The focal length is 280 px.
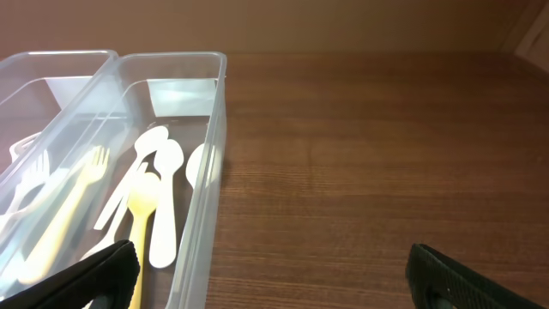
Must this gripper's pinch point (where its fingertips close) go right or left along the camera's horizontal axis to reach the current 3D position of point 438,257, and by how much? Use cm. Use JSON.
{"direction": "right", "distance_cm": 4.9}

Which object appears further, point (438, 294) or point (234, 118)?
point (234, 118)

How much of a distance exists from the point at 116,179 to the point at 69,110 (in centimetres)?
9.0

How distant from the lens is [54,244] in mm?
248

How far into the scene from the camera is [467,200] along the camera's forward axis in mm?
296

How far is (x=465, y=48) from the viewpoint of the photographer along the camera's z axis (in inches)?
23.25

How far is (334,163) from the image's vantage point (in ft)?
1.105

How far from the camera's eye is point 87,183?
1.013 feet

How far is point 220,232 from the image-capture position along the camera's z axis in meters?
0.266

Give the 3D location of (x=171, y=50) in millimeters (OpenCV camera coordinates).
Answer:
(-209, -216, 579)

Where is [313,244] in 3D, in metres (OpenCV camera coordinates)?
(0.038, 0.084, 0.257)

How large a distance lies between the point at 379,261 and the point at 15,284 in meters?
0.306

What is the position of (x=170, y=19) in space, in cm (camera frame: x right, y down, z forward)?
(-19.8, -26.1, 53.8)

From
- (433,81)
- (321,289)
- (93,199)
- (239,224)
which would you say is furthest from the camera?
(433,81)

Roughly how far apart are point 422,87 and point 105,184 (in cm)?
50.2

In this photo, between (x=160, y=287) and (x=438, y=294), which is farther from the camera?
(x=160, y=287)

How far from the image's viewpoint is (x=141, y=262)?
0.239 m

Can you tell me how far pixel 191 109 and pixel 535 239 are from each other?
407 millimetres

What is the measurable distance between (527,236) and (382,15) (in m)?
0.447

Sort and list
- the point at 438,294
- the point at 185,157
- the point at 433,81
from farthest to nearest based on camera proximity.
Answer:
1. the point at 433,81
2. the point at 185,157
3. the point at 438,294

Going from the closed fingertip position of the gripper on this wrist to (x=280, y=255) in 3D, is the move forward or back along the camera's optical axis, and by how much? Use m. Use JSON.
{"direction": "forward", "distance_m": 0.154}

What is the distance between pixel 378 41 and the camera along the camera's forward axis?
0.577 m

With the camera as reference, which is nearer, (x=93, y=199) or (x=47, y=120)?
(x=93, y=199)

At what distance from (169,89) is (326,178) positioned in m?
0.231

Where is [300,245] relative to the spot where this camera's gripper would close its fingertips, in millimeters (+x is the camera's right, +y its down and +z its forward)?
(27, 50, 162)

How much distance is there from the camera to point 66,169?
29.9 centimetres

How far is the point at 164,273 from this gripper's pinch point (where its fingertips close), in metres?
0.181
